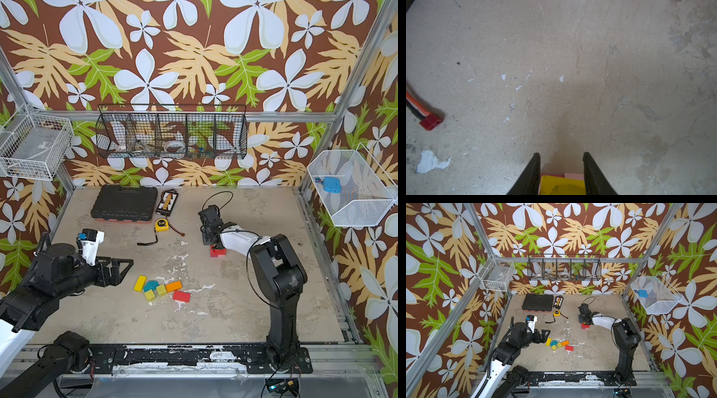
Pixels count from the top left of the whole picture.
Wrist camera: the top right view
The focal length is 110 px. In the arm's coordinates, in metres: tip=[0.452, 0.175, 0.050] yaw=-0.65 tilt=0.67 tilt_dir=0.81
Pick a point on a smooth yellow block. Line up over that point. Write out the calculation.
Smooth yellow block: at (562, 184)
Spot straight below the gripper: (557, 149)
Gap right in the image ≈ 0.002 m
Gap up in the image ≈ -0.019 m
Image right, in the arm's axes = (cos(yaw), sin(yaw)) = (cos(-0.65), sin(-0.65)) = (0.796, -0.605)
Image up, in the arm's axes = (-sin(yaw), cos(yaw)) = (0.605, 0.796)
Move = gap right × image right + gap up × image up = 0.002 × (0.796, -0.605) + (-0.019) × (0.605, 0.796) = (-0.010, -0.016) m
Target = tip + move = (0.452, 0.175) + (-0.010, -0.016) = (0.442, 0.159) m
Distance to move = √((-0.010)² + (-0.016)²) = 0.019 m
Lined up already (within 0.02 m)? 0.019 < 0.02, so yes
